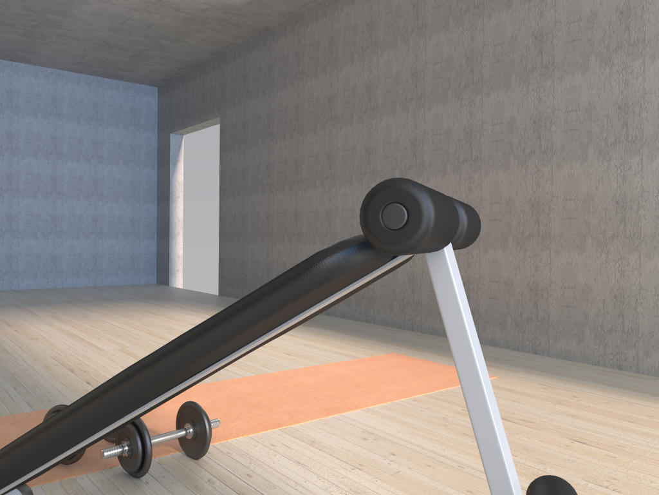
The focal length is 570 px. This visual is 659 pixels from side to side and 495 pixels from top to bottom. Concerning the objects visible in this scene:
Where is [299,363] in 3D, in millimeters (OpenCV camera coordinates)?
(-162, 627, 3099)

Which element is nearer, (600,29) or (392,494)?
(392,494)

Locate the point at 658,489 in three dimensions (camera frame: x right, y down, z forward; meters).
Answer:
(0.91, 0.67, 1.58)

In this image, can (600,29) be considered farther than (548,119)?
No

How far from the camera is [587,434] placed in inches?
79.3

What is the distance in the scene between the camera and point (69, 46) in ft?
20.8

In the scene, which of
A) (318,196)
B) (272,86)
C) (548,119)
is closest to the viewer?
(548,119)

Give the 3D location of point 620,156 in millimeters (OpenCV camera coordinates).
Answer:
(1536, -478, 3018)

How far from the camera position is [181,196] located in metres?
7.81

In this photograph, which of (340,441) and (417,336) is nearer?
(340,441)

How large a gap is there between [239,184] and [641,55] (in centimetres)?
418

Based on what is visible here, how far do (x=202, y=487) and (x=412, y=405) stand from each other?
1.05m

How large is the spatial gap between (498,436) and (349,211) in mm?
4060

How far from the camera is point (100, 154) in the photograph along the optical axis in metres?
7.58

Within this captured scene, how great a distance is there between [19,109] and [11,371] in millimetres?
5231

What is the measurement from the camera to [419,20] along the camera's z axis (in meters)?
4.14

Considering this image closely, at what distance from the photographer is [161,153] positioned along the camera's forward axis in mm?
7930

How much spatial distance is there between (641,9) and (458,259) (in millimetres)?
1759

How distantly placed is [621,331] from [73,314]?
4.16 m

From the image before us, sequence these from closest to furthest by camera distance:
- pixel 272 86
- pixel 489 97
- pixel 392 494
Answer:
pixel 392 494, pixel 489 97, pixel 272 86

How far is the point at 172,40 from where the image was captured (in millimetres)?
6117

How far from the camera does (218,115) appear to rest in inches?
260

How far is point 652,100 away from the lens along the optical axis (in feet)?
9.48
